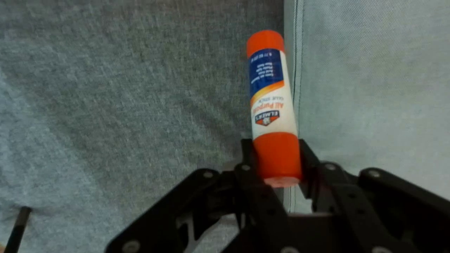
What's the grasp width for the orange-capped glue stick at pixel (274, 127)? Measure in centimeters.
2.6 cm.
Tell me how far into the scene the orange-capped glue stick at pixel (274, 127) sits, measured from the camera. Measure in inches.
6.0 in.
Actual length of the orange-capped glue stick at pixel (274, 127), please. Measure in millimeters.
106 mm.
